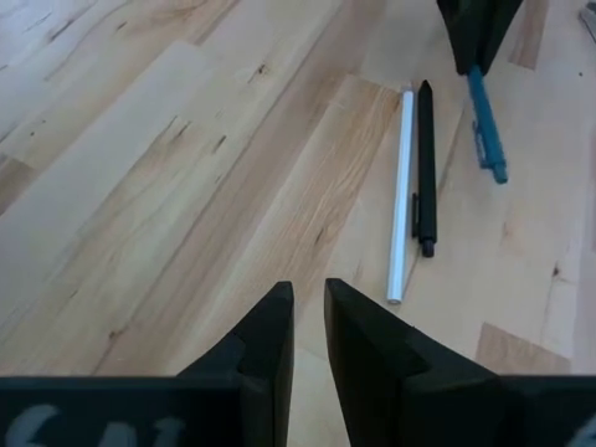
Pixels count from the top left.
Query: Depth of pixel (x=385, y=55) from the viewer?
(A) 323 mm
(B) 554 mm
Result: A
Query: Tell me the distance between the camera and pixel (x=232, y=304).
(A) 378 mm
(B) 695 mm
(C) 206 mm
Result: C
Query: Estimate how far from the lens pixel (x=138, y=348) is.
(A) 188 mm
(B) 1744 mm
(C) 831 mm
(D) 396 mm
Result: A
Query: If I'm looking through this camera, how far away is pixel (x=319, y=78)?
(A) 185 mm
(B) 488 mm
(C) 114 mm
(D) 300 mm
Result: D
Query: In terms of distance to the camera, which is greater: pixel (x=568, y=149) or pixel (x=504, y=46)?
(A) pixel (x=568, y=149)
(B) pixel (x=504, y=46)
Result: B
